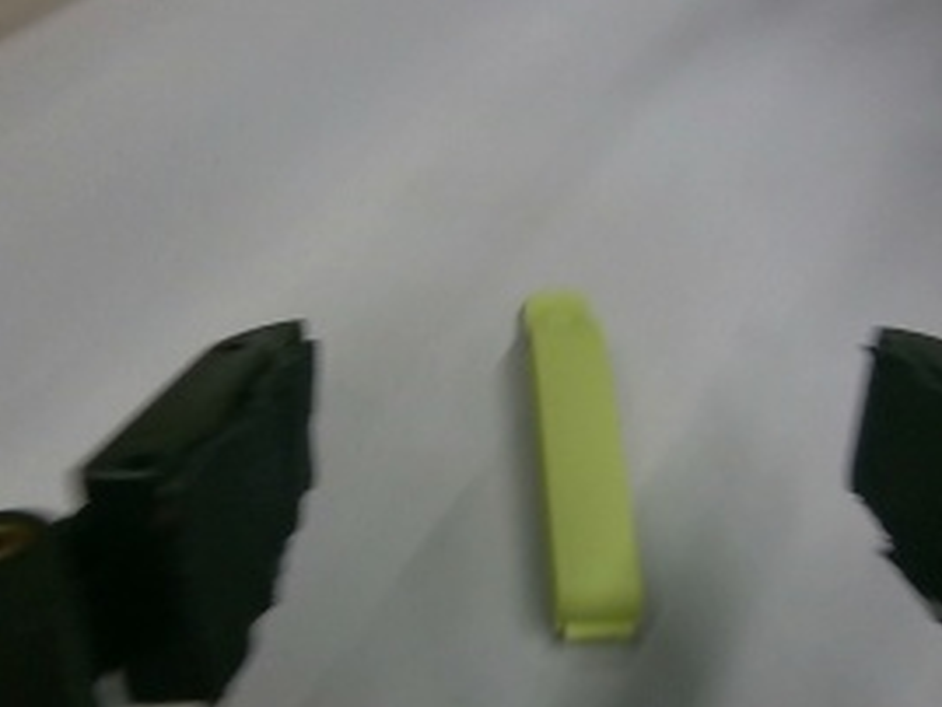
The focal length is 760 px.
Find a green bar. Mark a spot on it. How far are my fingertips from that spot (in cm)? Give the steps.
Where the fingertips would meet: pixel (579, 397), depth ≈ 11.4 cm
Green bar: pixel (583, 460), depth ≈ 12.5 cm
Forward = object depth − fingertip depth = 12.5 − 11.4 = 1.1 cm
Right of the fingertips ≈ 0.2 cm
Down from the fingertips ≈ 1.1 cm
Distance = √(forward² + right² + down²) = √(1.1² + 0.2² + 1.1²) = 1.6 cm
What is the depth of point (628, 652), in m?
0.12
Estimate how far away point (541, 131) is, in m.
0.19
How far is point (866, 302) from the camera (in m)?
0.16
